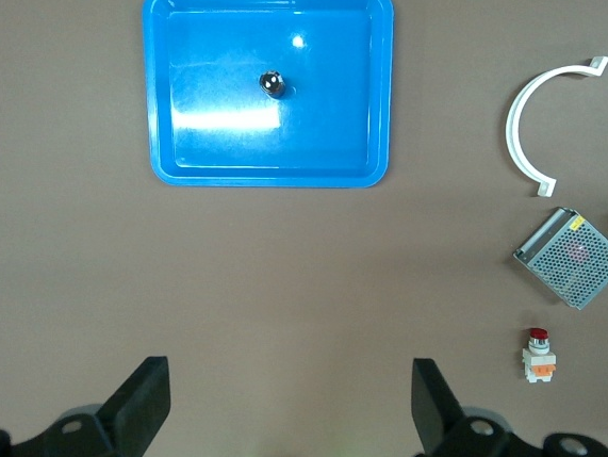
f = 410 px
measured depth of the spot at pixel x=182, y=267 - 0.639 m.
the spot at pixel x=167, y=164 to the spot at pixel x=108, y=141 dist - 0.099 m.
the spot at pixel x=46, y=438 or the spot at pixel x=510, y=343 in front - The spot at pixel x=46, y=438.
